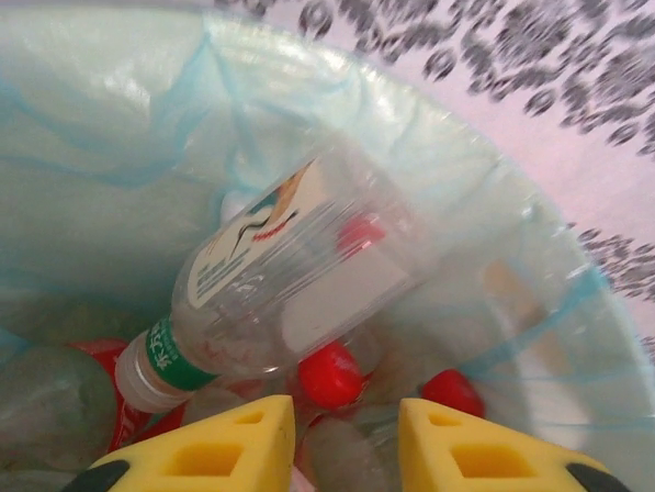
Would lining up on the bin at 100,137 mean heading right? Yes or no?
No.
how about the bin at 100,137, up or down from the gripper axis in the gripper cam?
Up.
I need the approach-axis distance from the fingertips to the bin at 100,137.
Approximately 9.9 cm.
